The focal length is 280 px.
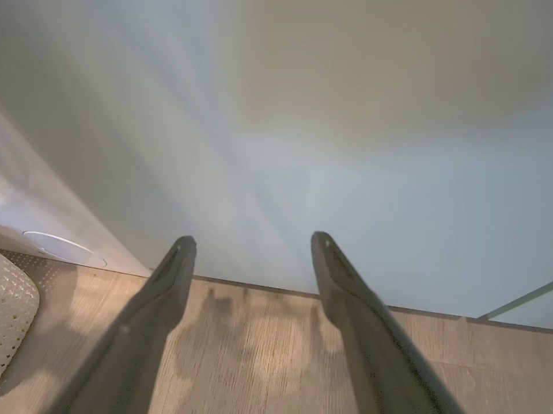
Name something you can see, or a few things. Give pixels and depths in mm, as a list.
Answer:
- pale green cabinet (347, 115): 135 mm

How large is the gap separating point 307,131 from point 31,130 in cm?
18.2

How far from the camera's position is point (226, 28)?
108 mm

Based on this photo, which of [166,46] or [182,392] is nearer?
[166,46]

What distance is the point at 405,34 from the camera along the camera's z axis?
0.103m

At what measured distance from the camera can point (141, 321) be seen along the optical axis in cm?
6.6

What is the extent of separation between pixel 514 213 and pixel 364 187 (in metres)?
0.093

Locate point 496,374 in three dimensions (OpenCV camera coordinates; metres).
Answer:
(0.289, 0.220, 0.375)

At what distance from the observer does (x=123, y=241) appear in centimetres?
30.4

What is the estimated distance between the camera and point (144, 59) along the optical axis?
0.401 ft

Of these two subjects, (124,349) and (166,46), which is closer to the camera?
(124,349)

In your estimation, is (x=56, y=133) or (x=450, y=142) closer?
(x=450, y=142)

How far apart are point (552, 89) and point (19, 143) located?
0.995ft

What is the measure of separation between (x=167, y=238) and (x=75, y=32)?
0.665 feet

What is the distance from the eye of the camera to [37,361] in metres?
0.368

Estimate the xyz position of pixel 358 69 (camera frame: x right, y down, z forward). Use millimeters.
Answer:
(33, -56, 116)

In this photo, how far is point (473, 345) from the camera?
0.394m

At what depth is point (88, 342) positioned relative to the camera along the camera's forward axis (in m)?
0.399
